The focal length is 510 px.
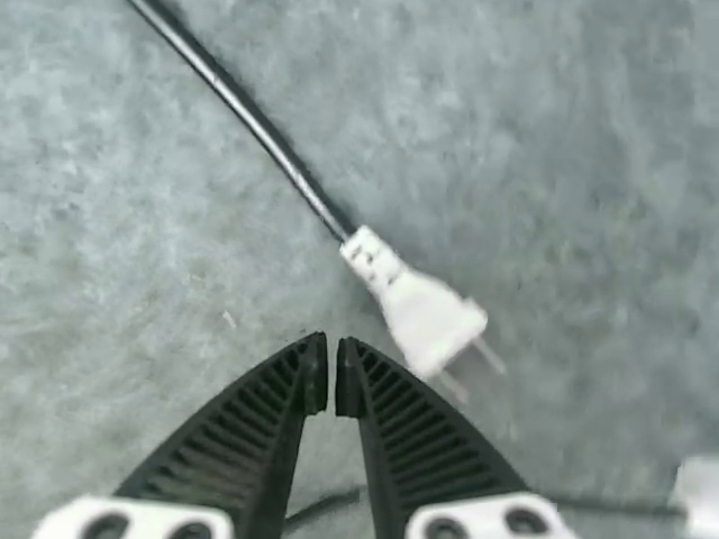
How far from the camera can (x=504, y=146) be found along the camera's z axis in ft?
0.440

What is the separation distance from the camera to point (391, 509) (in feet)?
0.261

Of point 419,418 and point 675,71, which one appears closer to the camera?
point 419,418

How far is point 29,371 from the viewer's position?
0.139 meters

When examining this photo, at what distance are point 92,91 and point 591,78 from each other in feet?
0.412

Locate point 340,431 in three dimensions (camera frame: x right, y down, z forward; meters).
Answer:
(-0.004, 0.048, 0.148)

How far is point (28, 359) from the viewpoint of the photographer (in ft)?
0.453

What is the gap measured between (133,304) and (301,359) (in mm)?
52

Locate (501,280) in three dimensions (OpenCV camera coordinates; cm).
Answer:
(4.1, 0.4, 14.2)

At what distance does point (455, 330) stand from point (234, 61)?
0.087 meters

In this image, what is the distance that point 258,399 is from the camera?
104 mm

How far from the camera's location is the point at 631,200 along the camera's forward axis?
0.456ft

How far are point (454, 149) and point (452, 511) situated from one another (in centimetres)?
8.9

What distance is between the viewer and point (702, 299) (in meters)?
0.147

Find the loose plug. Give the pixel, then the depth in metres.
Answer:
(427,320), 0.130 metres

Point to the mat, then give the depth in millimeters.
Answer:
(135, 224), 132 millimeters

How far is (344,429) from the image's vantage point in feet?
0.486

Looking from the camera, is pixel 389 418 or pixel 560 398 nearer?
pixel 389 418

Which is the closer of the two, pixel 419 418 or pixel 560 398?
pixel 419 418
